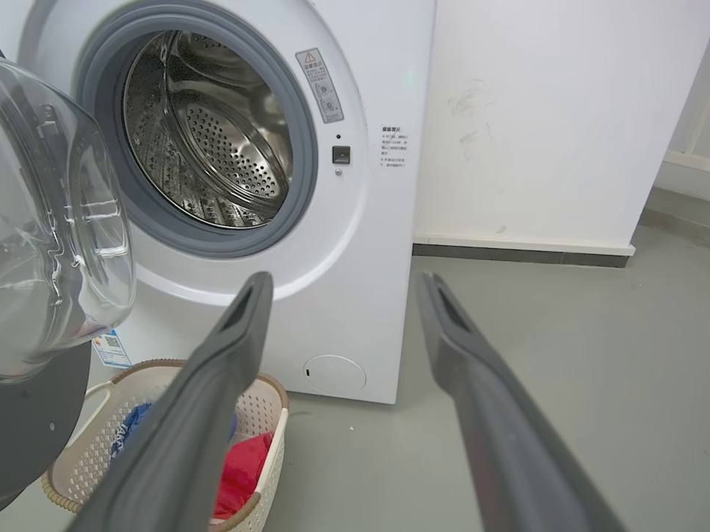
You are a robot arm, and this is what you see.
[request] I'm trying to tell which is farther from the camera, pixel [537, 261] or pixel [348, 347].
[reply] Pixel [537, 261]
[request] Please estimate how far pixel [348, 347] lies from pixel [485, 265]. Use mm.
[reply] Roughly 667 millimetres
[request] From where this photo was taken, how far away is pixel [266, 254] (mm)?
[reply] Roughly 549 millimetres
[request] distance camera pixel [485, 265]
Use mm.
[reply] Roughly 1123 millimetres
